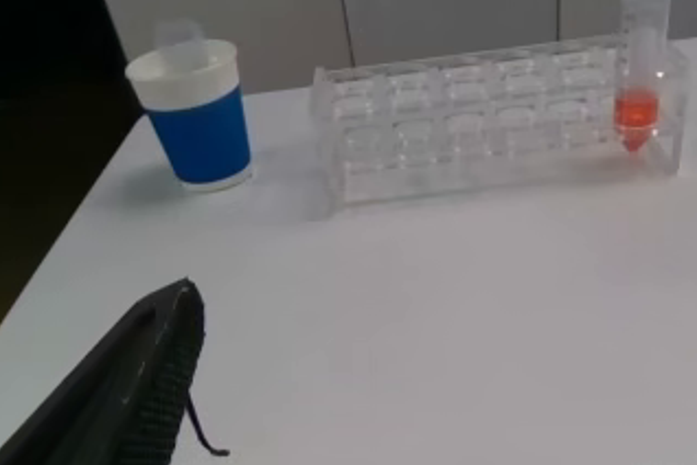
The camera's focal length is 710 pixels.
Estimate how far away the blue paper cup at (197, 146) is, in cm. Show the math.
Actual size: about 8.6 cm
Endpoints: (184, 74), (206, 190)
Apparent size = sqrt((206 - 184)^2 + (190 - 74)^2) = 118 px
Distance from the camera = focal length * actual size / apparent size = 710 * 8.6 / 118 = 51.7 cm
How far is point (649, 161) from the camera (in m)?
0.47
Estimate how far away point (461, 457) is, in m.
0.31
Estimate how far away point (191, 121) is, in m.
0.49
